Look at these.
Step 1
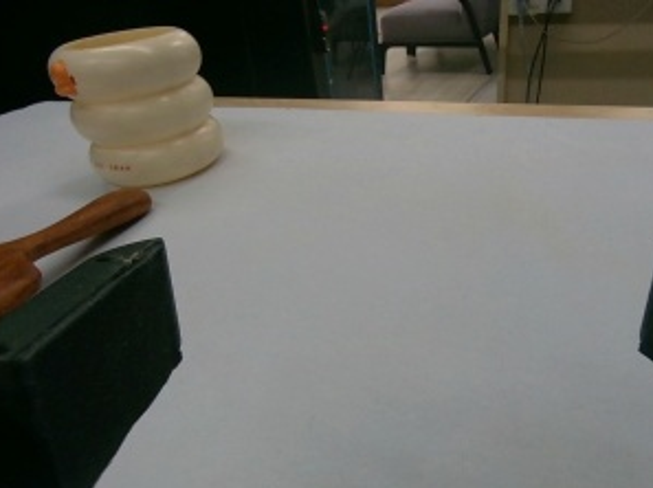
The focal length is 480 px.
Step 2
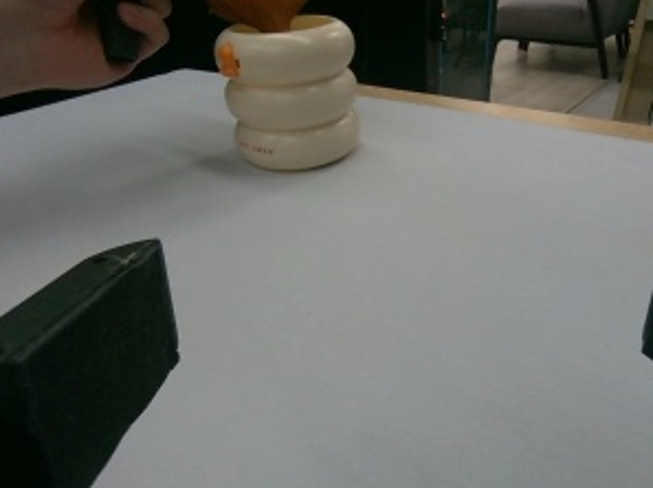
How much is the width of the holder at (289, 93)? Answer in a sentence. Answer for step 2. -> It's about 9.6 centimeters across.
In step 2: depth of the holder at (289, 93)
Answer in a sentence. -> It's 33.9 centimeters away.
